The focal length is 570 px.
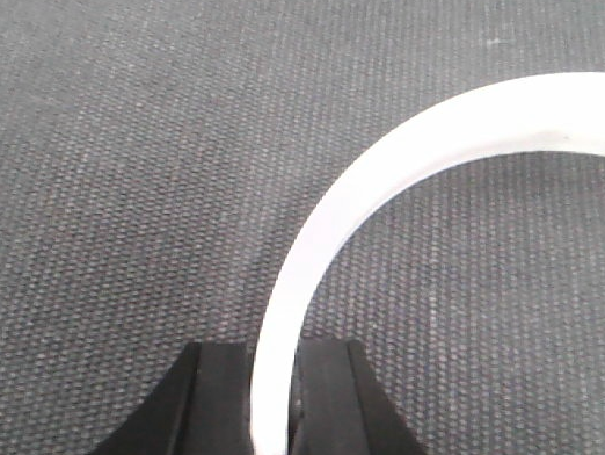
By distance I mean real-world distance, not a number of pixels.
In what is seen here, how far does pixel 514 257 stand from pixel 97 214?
10.8cm

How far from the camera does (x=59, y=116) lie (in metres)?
0.156

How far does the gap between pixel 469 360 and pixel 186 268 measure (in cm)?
7.2

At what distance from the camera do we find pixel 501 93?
0.124 m

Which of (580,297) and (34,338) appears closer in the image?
(34,338)

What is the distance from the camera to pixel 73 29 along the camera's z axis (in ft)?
0.552

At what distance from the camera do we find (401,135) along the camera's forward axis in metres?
0.122

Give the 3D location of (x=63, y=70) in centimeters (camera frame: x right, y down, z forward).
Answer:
(-6.9, -4.6, 16.2)

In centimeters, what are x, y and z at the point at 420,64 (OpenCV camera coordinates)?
(3.6, -5.0, 17.7)

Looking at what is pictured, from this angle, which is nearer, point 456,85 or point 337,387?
point 337,387

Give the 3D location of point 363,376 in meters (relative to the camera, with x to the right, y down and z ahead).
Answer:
(0.010, 0.025, 0.097)

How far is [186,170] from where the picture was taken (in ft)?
0.502

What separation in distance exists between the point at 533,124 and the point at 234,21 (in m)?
0.094

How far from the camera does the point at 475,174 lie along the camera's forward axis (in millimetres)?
161

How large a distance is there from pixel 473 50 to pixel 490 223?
0.195 ft

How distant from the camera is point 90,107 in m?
0.158

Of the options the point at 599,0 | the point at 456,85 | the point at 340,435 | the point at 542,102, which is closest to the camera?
the point at 340,435

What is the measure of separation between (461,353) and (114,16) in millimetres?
138

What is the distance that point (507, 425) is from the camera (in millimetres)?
135

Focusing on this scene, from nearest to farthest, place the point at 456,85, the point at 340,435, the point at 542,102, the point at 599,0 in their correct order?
the point at 340,435 < the point at 542,102 < the point at 456,85 < the point at 599,0

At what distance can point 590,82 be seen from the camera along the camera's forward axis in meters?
0.125

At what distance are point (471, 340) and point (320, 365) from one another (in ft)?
0.188

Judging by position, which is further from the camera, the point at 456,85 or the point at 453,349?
the point at 456,85
